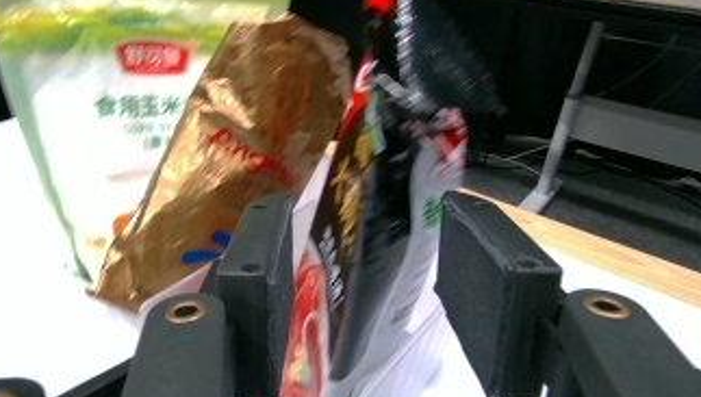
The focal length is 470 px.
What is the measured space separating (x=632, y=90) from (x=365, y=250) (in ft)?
6.112

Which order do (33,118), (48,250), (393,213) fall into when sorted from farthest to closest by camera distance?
(48,250)
(33,118)
(393,213)

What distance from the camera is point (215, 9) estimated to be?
0.272 meters

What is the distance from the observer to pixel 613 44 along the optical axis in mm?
1597

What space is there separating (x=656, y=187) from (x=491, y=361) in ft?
6.682

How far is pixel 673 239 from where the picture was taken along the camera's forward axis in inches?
59.96

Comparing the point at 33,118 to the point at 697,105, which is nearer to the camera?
the point at 33,118

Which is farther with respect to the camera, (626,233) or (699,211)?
(699,211)

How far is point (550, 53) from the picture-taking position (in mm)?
1827

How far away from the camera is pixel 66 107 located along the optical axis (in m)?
0.245

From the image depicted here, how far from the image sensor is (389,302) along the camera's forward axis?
136 millimetres

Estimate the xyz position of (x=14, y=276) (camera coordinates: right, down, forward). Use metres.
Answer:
(-0.228, 0.053, 0.306)

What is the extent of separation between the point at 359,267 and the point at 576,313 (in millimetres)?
65

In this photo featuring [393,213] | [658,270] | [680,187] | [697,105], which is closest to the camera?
[393,213]

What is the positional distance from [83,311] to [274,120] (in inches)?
6.91

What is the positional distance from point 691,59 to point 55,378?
6.244ft

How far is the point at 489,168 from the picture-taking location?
1858 mm

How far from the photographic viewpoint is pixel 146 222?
0.222 m

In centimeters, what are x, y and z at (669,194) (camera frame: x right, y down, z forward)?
(114.9, -1.6, 175.5)

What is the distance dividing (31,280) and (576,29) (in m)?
1.891

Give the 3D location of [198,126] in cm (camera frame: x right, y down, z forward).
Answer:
(-7.5, -3.5, 22.7)

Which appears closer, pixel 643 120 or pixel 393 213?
pixel 393 213

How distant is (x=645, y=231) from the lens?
155.1cm
